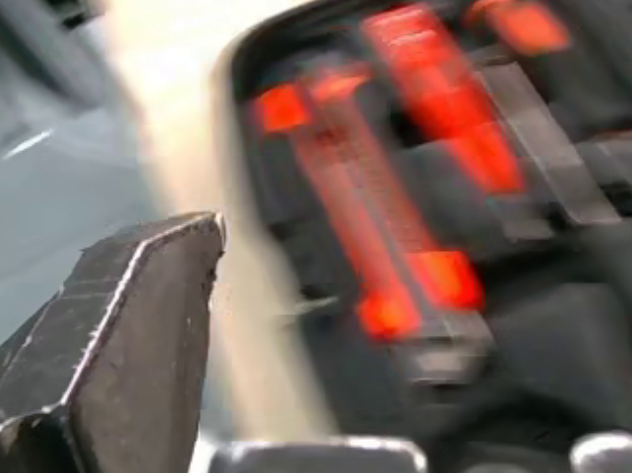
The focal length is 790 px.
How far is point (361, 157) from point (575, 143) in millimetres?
72

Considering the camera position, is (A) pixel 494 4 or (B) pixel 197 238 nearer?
(B) pixel 197 238

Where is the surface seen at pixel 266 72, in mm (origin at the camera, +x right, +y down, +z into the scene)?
(-19, -66, 315)

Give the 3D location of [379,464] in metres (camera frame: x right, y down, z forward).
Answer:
(0.004, 0.015, 0.052)

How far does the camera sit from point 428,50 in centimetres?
29.4

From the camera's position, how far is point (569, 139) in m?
0.254

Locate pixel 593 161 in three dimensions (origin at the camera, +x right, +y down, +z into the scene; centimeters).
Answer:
(8.9, -2.4, 24.3)

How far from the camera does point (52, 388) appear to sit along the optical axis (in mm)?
62

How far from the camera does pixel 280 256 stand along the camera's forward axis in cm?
24.7

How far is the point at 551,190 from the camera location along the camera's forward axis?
0.241 m

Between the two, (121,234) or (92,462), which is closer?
(92,462)

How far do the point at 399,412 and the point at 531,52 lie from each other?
144 millimetres

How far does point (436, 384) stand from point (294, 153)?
0.103 metres

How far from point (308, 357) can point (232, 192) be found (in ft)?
0.334

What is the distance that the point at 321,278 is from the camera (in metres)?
0.233

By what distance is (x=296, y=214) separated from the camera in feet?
0.832

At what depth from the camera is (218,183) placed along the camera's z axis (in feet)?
1.021

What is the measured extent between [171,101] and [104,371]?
11.64 inches

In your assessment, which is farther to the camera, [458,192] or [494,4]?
[494,4]

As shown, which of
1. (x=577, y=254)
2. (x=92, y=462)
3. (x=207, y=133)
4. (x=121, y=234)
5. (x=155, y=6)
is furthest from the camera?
(x=155, y=6)

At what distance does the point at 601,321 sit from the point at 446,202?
0.063m

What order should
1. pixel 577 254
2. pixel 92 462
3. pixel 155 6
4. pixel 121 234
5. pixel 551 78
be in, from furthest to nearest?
1. pixel 155 6
2. pixel 551 78
3. pixel 577 254
4. pixel 121 234
5. pixel 92 462

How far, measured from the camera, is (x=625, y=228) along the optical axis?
0.732 ft
